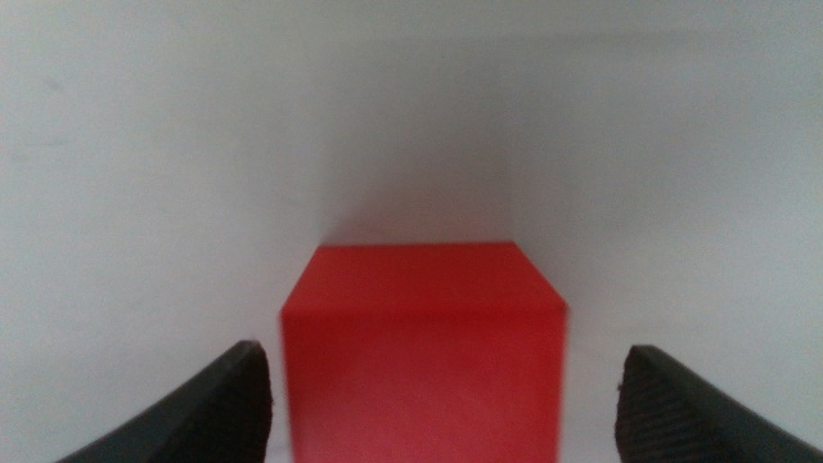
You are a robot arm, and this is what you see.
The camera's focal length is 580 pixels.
Relative move from jaws to the cube seen at [443, 364]?
left by 0.0 in / up by 0.3 in / back by 0.2 in
